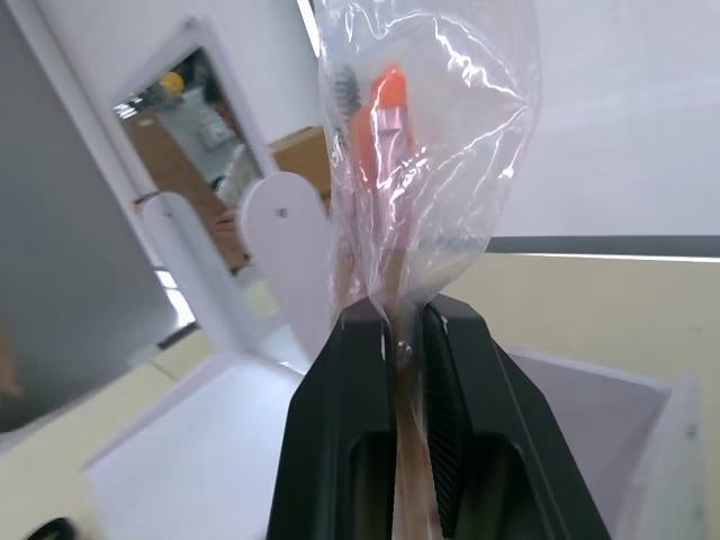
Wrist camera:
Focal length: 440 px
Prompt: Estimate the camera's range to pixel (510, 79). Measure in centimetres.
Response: 8.6 centimetres.

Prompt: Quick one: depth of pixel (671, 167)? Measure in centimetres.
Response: 48.8 centimetres.

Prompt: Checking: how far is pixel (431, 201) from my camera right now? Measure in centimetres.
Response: 8.9 centimetres.

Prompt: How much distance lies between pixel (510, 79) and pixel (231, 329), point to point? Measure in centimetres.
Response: 27.2 centimetres.

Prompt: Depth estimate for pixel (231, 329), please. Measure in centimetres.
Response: 31.5 centimetres.

